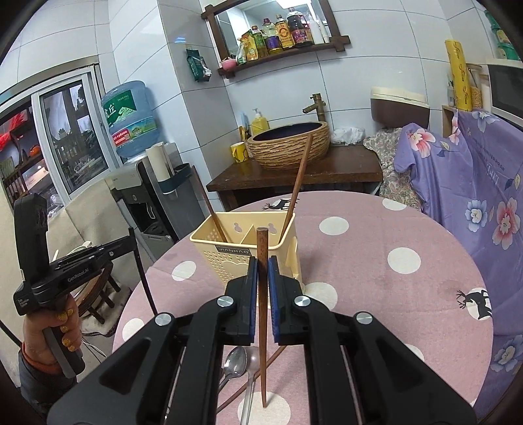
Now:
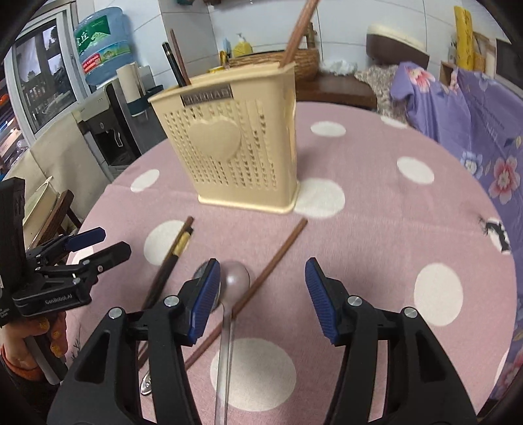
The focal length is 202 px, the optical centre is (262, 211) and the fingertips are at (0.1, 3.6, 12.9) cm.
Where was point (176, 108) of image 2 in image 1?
[212, 250]
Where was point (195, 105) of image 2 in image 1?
[226, 253]
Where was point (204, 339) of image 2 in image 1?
[235, 392]
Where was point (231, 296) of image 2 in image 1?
[254, 367]
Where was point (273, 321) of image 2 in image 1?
[279, 382]
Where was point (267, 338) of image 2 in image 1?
[277, 391]
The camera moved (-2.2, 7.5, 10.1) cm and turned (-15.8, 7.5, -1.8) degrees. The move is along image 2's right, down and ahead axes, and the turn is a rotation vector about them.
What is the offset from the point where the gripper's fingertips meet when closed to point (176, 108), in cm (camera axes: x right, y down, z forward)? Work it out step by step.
Same point in image 1: (212, 250)
Lens distortion: too large to triangulate
Depth ≈ 16.1 cm
Right of the camera ≈ -8.2 cm
Down from the camera ≈ -9.8 cm
From the fingertips = (right, down, depth) − fingertips = (-8.2, -9.8, 16.1) − (0.1, 3.6, 12.9) = (-8.3, -13.4, 3.2) cm
If I closed now, would that point be between the fingertips? no
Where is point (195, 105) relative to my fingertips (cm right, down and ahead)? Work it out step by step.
Same point in image 1: (226, 253)
Lens distortion: too large to triangulate
Depth ≈ 15.3 cm
Right of the camera ≈ -5.9 cm
Down from the camera ≈ -9.4 cm
From the fingertips = (right, down, depth) − fingertips = (-5.9, -9.4, 15.3) − (0.1, 3.6, 12.9) = (-6.0, -13.0, 2.4) cm
If I closed now, would that point be between the fingertips? no
